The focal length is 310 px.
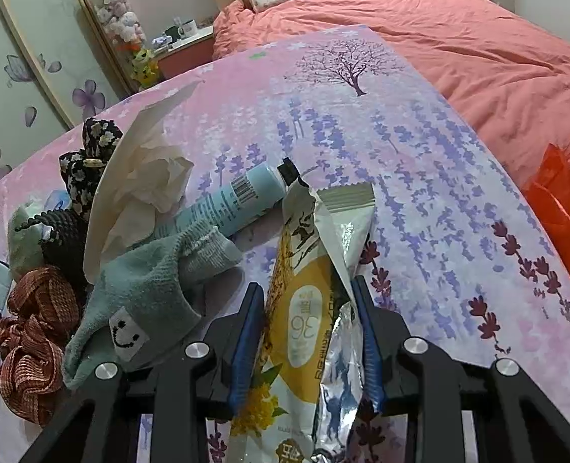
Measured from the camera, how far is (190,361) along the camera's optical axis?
0.071 m

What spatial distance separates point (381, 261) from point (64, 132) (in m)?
1.815

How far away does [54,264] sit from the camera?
0.510 feet

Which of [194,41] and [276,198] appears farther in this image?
[194,41]

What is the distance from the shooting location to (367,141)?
18.6cm

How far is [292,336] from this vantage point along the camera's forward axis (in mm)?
94

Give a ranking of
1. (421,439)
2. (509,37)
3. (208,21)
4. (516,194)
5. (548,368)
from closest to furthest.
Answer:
1. (421,439)
2. (548,368)
3. (516,194)
4. (509,37)
5. (208,21)

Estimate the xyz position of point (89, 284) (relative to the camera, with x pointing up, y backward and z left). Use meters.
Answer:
(-0.037, -0.177, 0.131)

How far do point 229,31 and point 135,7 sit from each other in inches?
39.06

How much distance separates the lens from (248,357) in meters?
0.079

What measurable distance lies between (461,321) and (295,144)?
0.149m

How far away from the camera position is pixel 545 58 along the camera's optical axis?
24.39 inches

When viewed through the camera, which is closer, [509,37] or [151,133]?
[151,133]

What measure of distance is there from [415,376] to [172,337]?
0.107 meters

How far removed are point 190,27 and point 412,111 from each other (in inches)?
82.80

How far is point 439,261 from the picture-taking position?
0.126m

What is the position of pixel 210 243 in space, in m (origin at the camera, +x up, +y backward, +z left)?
(-0.006, -0.141, 0.034)

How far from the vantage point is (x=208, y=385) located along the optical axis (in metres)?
0.067

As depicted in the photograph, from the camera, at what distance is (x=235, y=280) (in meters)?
0.151

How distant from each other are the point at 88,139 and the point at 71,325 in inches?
4.54

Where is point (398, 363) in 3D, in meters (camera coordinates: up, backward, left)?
(-0.034, -0.071, -0.028)

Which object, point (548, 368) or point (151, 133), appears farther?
point (151, 133)

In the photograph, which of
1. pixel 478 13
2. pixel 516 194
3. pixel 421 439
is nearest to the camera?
pixel 421 439
